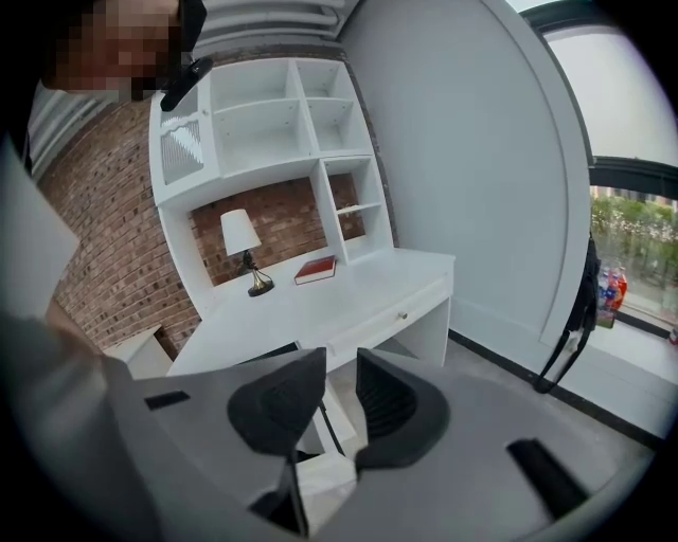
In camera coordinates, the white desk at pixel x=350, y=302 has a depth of 0.454 m.
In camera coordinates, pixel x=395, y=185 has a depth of 1.006 m.
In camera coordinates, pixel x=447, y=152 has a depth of 0.609 m.
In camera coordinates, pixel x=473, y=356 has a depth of 0.819 m.
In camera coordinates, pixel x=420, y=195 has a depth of 0.869 m.
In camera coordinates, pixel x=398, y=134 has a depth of 0.794 m.
